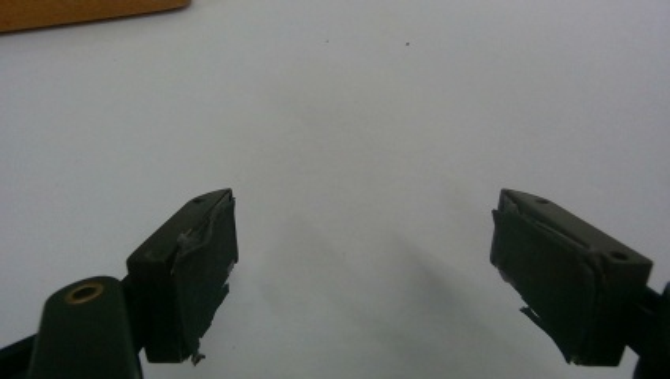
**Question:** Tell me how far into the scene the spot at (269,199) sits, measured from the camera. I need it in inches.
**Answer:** The spot at (269,199) sits about 5.2 inches away.

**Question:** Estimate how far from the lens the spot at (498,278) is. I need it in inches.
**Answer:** I'd say 5.0 inches.

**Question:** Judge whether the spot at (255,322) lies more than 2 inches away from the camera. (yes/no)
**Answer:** Yes.

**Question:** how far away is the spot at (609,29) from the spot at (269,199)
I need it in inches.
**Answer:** About 9.5 inches, straight-line.

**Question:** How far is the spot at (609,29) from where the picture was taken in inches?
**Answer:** The camera is 8.5 inches from the spot at (609,29).

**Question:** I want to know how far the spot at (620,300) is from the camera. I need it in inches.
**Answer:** That's 2.4 inches.

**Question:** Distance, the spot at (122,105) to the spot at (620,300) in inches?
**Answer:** About 6.9 inches.

